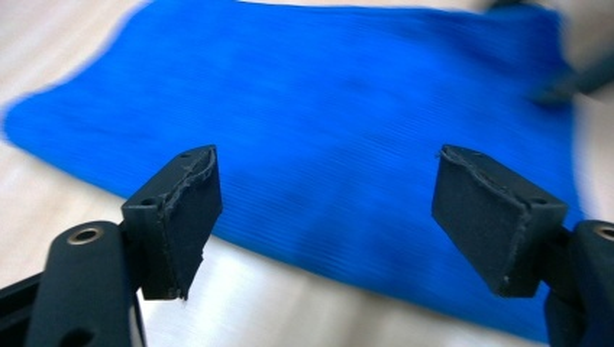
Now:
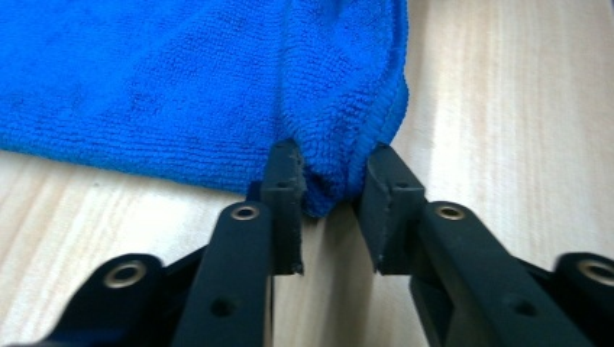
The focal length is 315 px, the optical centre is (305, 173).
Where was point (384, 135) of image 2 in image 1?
out of view
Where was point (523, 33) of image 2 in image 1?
out of view
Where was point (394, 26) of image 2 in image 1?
out of view
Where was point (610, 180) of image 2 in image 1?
out of view
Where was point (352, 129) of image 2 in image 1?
out of view
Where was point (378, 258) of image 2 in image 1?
on the gripper
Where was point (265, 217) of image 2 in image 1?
on the gripper
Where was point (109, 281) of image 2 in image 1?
on the gripper
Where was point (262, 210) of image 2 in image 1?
on the gripper
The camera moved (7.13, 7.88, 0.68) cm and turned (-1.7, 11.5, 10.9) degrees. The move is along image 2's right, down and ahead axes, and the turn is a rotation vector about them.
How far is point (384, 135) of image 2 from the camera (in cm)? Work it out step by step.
Same point in image 1: out of view, so can't triangulate
Depth ≈ 10.3 cm
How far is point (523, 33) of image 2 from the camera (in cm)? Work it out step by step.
Same point in image 1: out of view, so can't triangulate
Depth ≈ 13.9 cm
